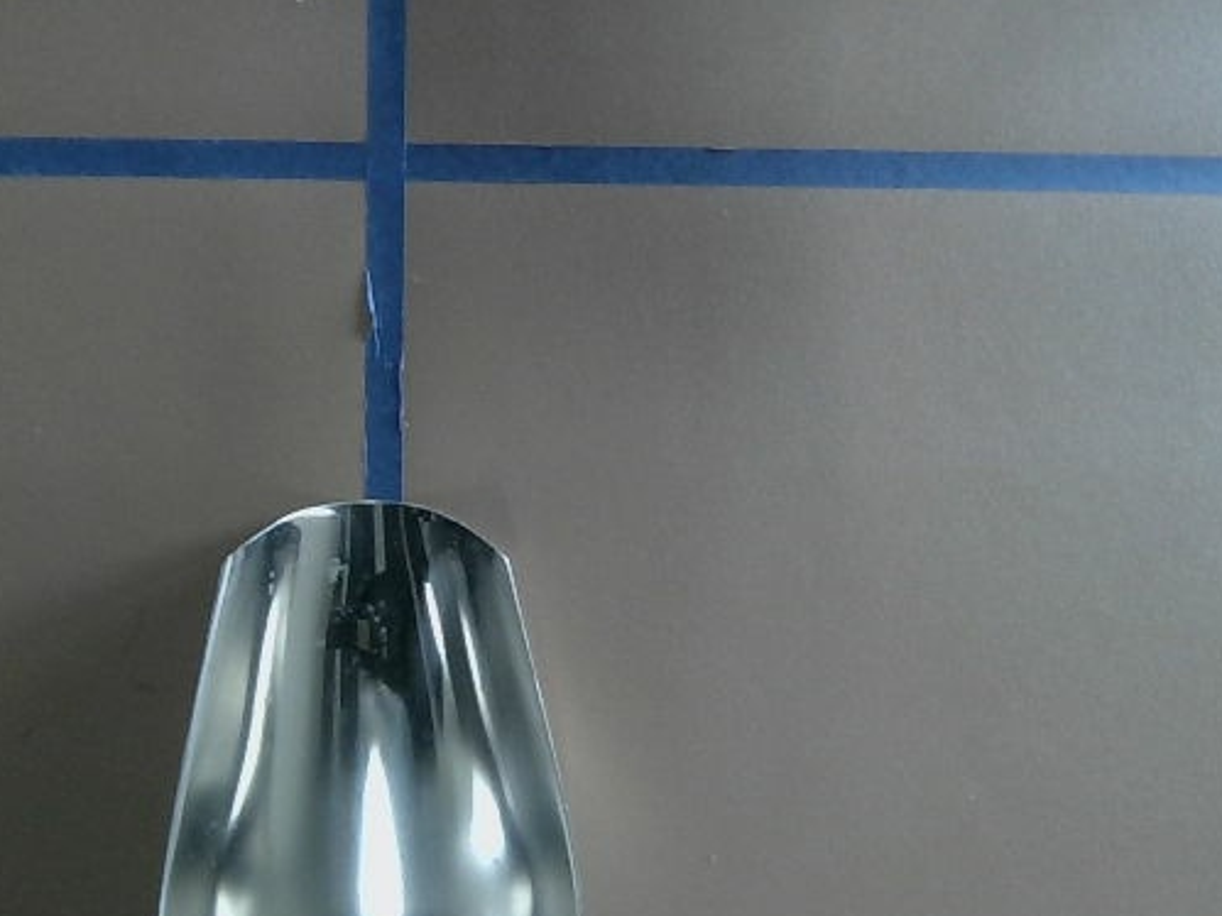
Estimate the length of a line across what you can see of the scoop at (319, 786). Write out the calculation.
Physical span ~ 9.2 cm
Opposite edges: (179, 786), (559, 786)
Apparent span = 559 - 179 = 380 px
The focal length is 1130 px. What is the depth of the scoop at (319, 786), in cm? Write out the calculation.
Depth = focal length * physical span / apparent span = 1130 * 9.2 / 380 = 27.4 cm
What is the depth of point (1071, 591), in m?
0.308
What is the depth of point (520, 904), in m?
0.275
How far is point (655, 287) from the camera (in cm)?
30.0
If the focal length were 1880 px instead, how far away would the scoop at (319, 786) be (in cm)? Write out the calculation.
Depth = focal length * physical span / apparent span = 1880 * 9.2 / 380 = 45.5 cm
